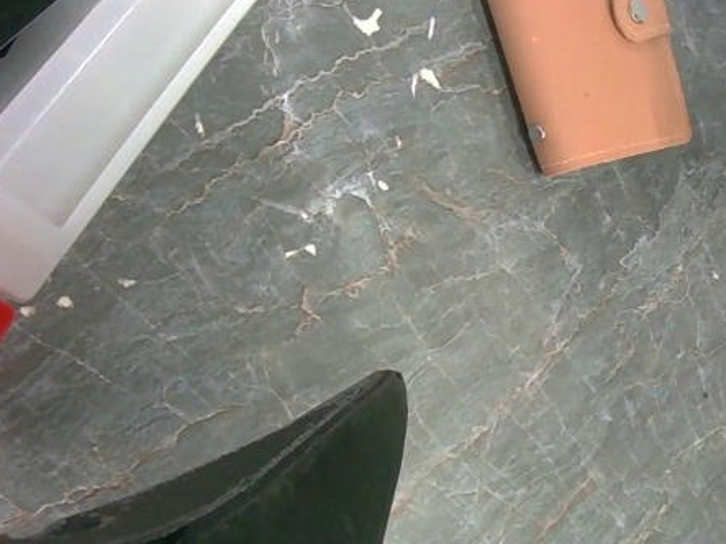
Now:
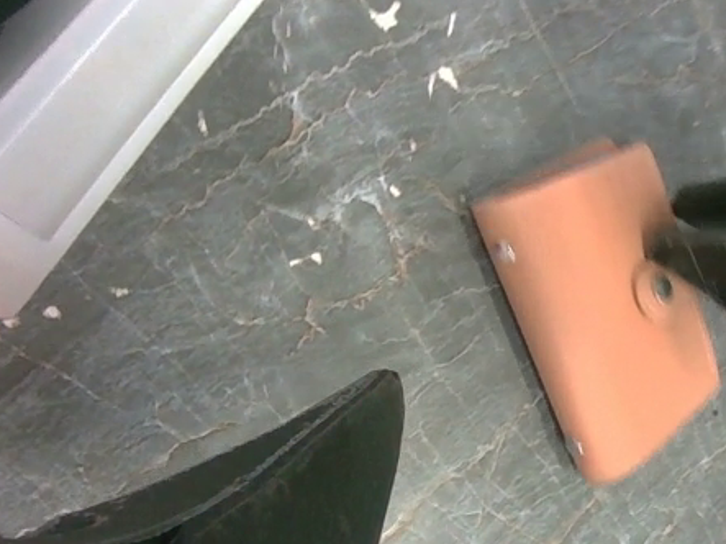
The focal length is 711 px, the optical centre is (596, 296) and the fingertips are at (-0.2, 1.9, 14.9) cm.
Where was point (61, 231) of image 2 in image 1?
[71, 220]
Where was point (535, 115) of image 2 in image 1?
[514, 112]
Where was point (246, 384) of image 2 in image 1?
[248, 368]
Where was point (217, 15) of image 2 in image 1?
[208, 21]
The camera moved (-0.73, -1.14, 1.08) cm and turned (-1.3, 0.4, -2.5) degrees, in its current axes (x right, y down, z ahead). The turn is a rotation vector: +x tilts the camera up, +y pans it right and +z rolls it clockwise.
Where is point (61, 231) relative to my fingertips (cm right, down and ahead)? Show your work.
Same point in image 1: (71, 220)
Lens distortion: small
With the camera's turn undone = (71, 220) rotated by (1.3, -0.4, 2.5) degrees = (66, 180)
Parallax in y = 180 - 231 = -51 px
Pixels from centre = 180 - 296 = -116 px
Depth = (focal length * move down - pixels from centre * move ahead) / parallax = (711 * (-1.14) - (-116) * 1.08) / (-51) = (-810.54 - (-125.28)) / (-51) = -685.26 / (-51) = 13.4 cm
Right of the camera ~ -10.2 cm
Down from the camera ~ -1.3 cm
Offset = (right, down, depth) - fingertips = (-10.2, -1.3, 13.4) - (-0.2, 1.9, 14.9) = (-10.0, -3.2, -1.5) cm
Between the fingers? no
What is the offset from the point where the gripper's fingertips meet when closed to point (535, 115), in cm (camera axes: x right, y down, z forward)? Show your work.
Same point in image 1: (514, 112)
Lens distortion: small
With the camera's turn undone = (514, 112) rotated by (1.3, -0.4, 2.5) degrees = (517, 91)
Parallax in y = 91 - 115 = -24 px
Pixels from centre = 91 - 296 = -205 px
Depth = (focal length * move down - pixels from centre * move ahead) / parallax = (711 * (-1.14) - (-205) * 1.08) / (-24) = (-810.54 - (-221.4)) / (-24) = -589.14 / (-24) = 24.5 cm
Right of the camera = (x - centre x) * depth / focal length = (535 - 596) * 24.5 / 711 = -2.1 cm
Down from the camera = (y - centre y) * depth / focal length = (115 - 296) * 24.5 / 711 = -6.2 cm
Offset = (right, down, depth) - fingertips = (-2.1, -6.2, 24.5) - (-0.2, 1.9, 14.9) = (-1.9, -8.1, 9.6) cm
Between the fingers? no
